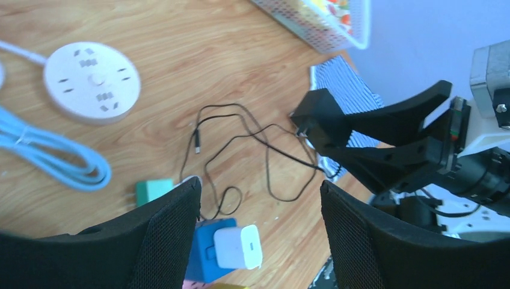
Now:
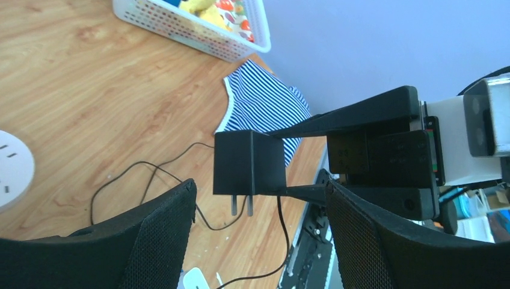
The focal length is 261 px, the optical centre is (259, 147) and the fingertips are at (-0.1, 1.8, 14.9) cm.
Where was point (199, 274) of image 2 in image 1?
[255, 231]
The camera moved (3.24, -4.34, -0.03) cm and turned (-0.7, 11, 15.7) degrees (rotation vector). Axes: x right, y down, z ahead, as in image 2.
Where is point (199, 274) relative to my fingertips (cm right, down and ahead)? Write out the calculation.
In image 1: (255, 231)
Lens distortion: small
Without the rotation = (255, 231) rotated by (0.7, -11, -15.7) degrees = (228, 233)
Shift in y = 233 - 274 = -41 px
Pixels from centre = 233 - 147 = 86 px
Depth = (focal length · move down - pixels from centre · move ahead) / shift = (261 · (-4.34) - 86 · (-0.03)) / (-41) = (-1132.74 - (-2.58)) / (-41) = -1130.16 / (-41) = 27.6 cm
Right of the camera ≈ -6.4 cm
Down from the camera ≈ 13.6 cm
Offset = (right, down, depth) - fingertips = (-6.4, 13.6, 27.6) - (-0.1, 1.8, 14.9) = (-6.3, 11.8, 12.7) cm
Would closing now pinch that exact spot? no
